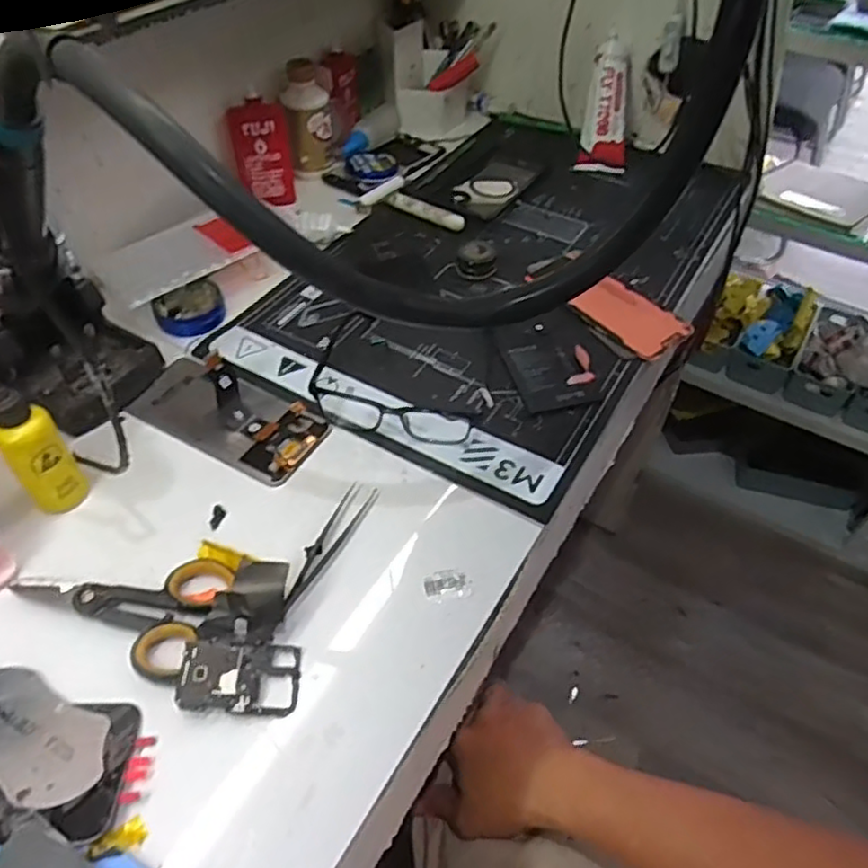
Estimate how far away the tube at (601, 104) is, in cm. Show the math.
Endpoints: (617, 36), (591, 171)
Physical span ≈ 16.3 cm
Span in the image = √((617 − 591)² + (171 − 36)²) = 137 px
Focal length ≈ 670 px
Distance from the camera = focal length × physical span ÷ span in the image = 670 × 16.3 ÷ 137 = 79.7 cm
